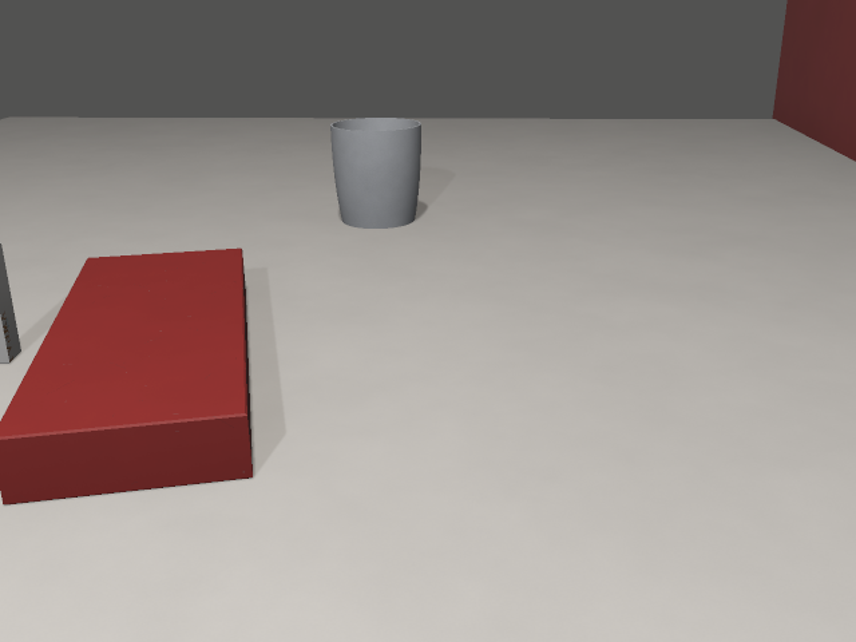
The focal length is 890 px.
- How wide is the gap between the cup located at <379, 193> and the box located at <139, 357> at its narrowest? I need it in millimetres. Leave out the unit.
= 160
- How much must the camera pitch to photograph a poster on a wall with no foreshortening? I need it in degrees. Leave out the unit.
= 21
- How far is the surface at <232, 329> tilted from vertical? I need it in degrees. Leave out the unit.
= 90
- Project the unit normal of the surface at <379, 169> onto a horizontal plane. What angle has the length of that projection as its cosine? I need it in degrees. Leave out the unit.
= 3
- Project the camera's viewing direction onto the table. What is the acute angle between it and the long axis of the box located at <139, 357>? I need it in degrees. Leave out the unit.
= 11
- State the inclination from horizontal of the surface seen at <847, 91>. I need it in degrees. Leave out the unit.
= 90
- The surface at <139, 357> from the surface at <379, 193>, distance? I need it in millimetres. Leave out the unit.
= 332
